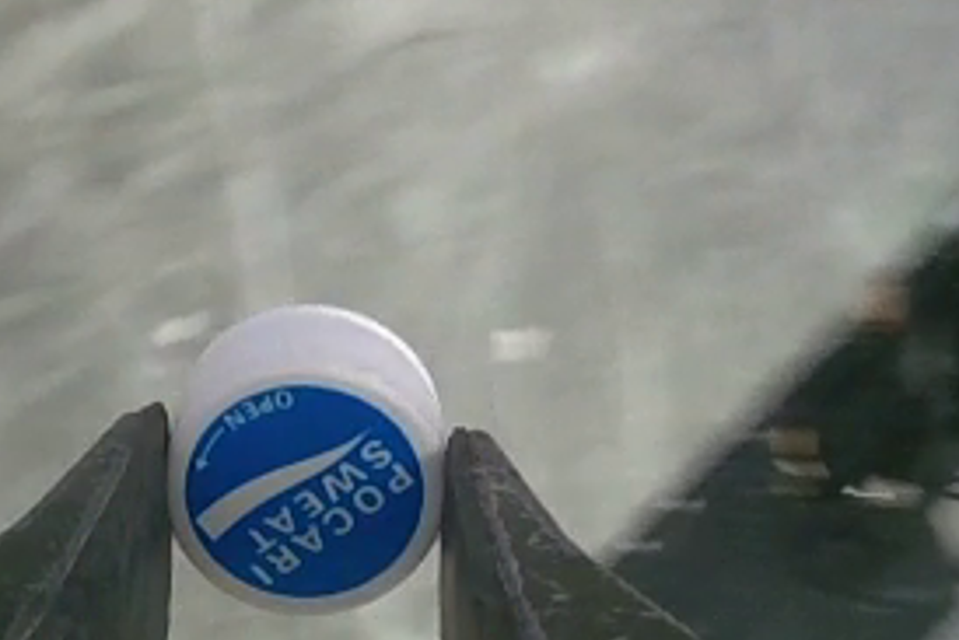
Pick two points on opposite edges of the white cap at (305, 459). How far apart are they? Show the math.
Physical size ≈ 3.2 cm
Opposite edges: (298, 611), (314, 307)
Apparent size = √((314 - 298)² + (611 - 307)²) = 304 px
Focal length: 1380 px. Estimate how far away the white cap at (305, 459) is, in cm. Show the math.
Distance from the camera = focal length × physical size / apparent size = 1380 × 3.2 / 304 = 14.5 cm
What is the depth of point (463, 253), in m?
0.382
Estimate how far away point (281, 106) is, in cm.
35.0
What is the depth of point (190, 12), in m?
0.336
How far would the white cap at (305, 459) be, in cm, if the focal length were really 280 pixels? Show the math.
Distance from the camera = focal length × physical size / apparent size = 280 × 3.2 / 304 = 2.9 cm
